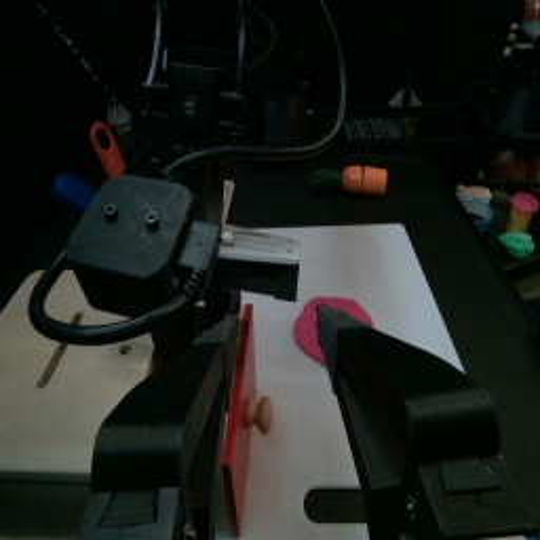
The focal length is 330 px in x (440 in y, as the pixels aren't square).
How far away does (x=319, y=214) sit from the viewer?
0.583 meters

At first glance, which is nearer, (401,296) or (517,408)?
(517,408)

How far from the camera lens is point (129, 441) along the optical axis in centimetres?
7.1

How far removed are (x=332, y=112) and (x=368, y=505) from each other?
0.897 metres

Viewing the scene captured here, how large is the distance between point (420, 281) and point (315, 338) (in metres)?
0.177

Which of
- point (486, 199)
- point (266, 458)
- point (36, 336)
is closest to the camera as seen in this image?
point (36, 336)

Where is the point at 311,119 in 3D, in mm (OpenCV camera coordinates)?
(108, -302, 873)

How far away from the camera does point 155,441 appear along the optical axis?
71mm

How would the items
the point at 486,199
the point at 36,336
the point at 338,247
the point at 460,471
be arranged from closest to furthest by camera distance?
the point at 460,471 < the point at 36,336 < the point at 338,247 < the point at 486,199

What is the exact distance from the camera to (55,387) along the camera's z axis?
8.70 inches

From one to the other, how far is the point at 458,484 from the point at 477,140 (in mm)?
840

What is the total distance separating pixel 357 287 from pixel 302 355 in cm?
12.3

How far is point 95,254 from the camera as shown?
155 mm

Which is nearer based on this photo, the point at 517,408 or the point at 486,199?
the point at 517,408

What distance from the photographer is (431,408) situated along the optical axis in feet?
0.239

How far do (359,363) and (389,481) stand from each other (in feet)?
0.095

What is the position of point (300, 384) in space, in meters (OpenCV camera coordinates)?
(0.032, 0.090, 0.347)

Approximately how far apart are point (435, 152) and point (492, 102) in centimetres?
17.5

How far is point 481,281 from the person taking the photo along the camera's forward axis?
451mm

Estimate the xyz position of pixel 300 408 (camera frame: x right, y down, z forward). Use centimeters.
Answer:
(3.0, 10.3, 32.9)

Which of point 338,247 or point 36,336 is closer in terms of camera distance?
point 36,336

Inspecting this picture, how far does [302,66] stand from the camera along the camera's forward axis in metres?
0.735

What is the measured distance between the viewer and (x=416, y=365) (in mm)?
87
